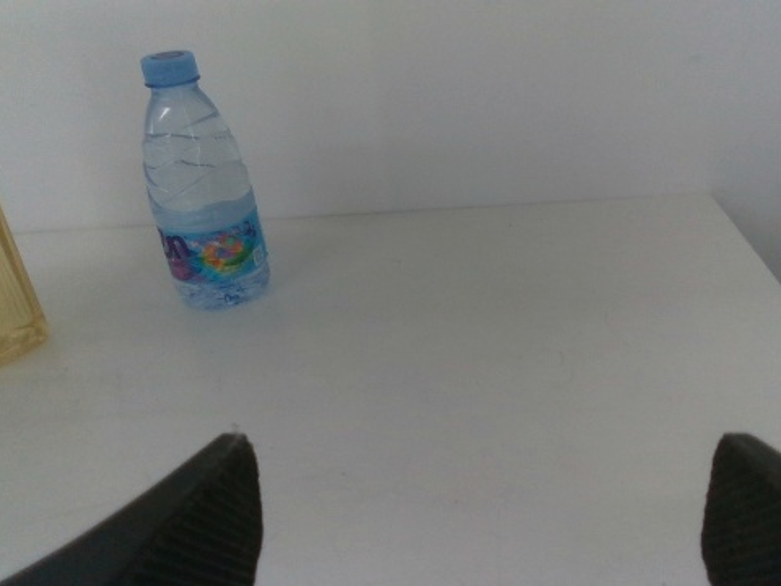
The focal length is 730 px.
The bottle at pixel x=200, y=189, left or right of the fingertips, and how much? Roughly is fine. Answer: 16 cm left
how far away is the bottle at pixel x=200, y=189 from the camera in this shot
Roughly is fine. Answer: 48 cm
